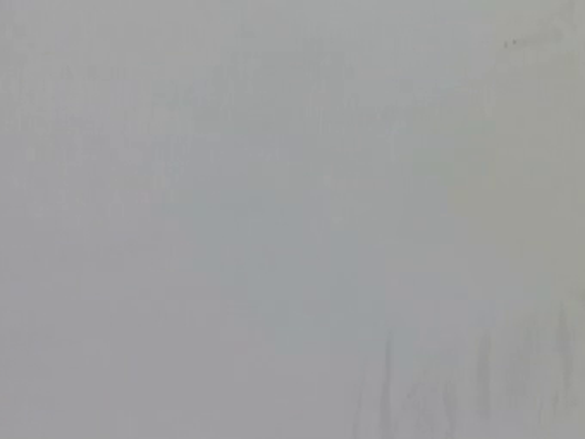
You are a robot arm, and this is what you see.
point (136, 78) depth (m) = 0.360
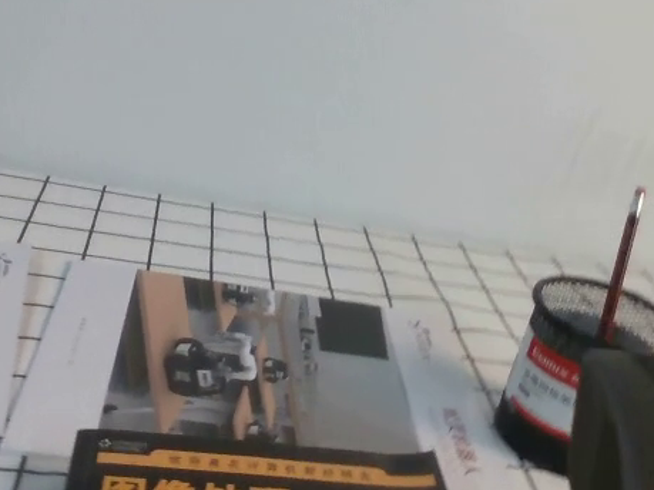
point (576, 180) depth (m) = 0.788
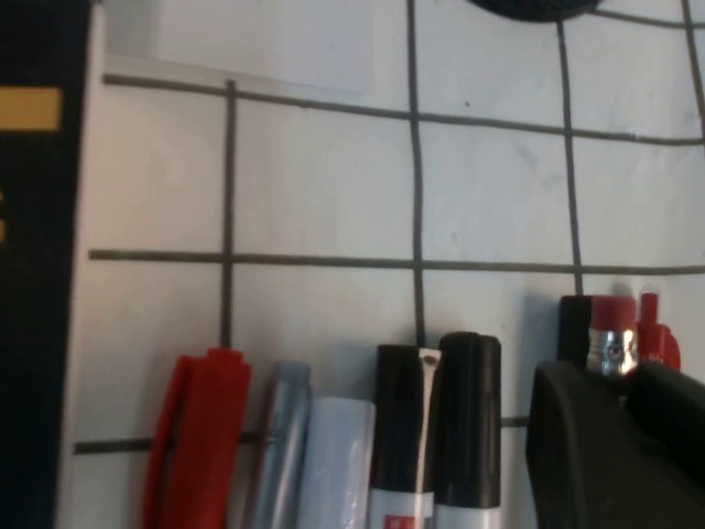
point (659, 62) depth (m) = 0.189
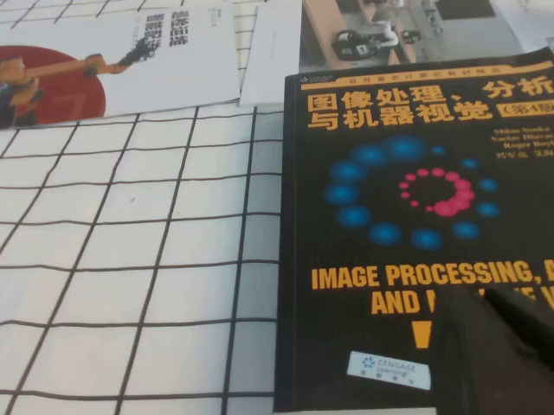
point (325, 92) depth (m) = 0.361
